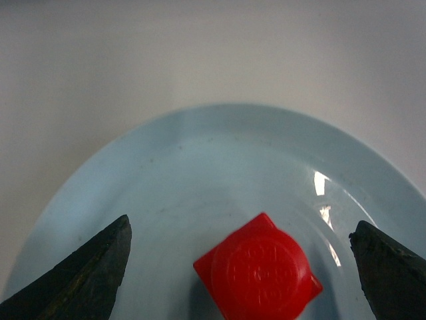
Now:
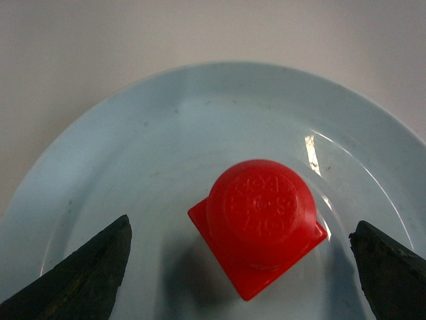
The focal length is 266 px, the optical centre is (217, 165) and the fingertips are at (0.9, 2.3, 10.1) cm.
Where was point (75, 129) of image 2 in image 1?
[84, 170]
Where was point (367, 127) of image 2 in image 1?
[363, 168]
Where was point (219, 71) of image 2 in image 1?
[220, 111]
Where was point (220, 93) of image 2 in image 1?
[222, 131]
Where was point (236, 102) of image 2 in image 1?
[238, 139]
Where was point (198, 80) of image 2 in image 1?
[199, 119]
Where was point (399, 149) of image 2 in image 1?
[393, 190]
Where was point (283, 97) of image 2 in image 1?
[284, 135]
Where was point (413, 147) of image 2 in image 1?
[407, 189]
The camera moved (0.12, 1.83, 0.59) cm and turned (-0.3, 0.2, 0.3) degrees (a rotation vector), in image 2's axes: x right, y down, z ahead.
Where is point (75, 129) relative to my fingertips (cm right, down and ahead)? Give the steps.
In image 1: (84, 170)
Lens distortion: small
With the camera's turn undone = (84, 170) rotated by (0.3, -0.2, -0.3) degrees = (83, 169)
Parallax in y = 169 - 129 = 40 px
Pixels from centre = 169 - 165 = 4 px
Depth = (focal length * move down - pixels from centre * move ahead) / parallax = (266 * 1.83 - 4 * 0.59) / 40 = (486.78 - 2.36) / 40 = 484.42 / 40 = 12.1 cm
Right of the camera = (x - centre x) * depth / focal length = (75 - 217) * 12.1 / 266 = -6.5 cm
Down from the camera = (y - centre y) * depth / focal length = (129 - 165) * 12.1 / 266 = -1.6 cm
Offset = (right, down, depth) - fingertips = (-6.5, -1.6, 12.1) - (0.9, 2.3, 10.1) = (-7.4, -3.9, 2.0) cm
Between the fingers? no
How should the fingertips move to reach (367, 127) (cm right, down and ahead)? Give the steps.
In image 1: (363, 168)
Lens distortion: small
With the camera's turn undone = (363, 168) rotated by (0.3, -0.2, -0.3) degrees = (362, 166)
Parallax in y = 166 - 127 = 39 px
Pixels from centre = 166 - 165 = 1 px
Depth = (focal length * move down - pixels from centre * move ahead) / parallax = (266 * 1.83 - 1 * 0.59) / 39 = (486.78 - 0.59) / 39 = 486.19 / 39 = 12.5 cm
Right of the camera = (x - centre x) * depth / focal length = (367 - 217) * 12.5 / 266 = 7.0 cm
Down from the camera = (y - centre y) * depth / focal length = (127 - 165) * 12.5 / 266 = -1.8 cm
Offset = (right, down, depth) - fingertips = (7.0, -1.8, 12.5) - (0.9, 2.3, 10.1) = (6.1, -4.1, 2.4) cm
Between the fingers? no
